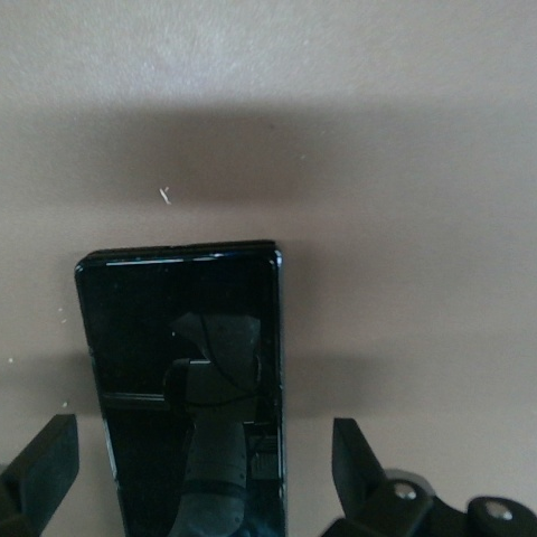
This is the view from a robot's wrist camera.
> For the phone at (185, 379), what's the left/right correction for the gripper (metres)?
Left by 0.008 m
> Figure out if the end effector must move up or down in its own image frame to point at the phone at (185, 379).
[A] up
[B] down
A
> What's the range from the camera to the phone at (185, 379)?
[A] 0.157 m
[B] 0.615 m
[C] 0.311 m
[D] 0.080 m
A
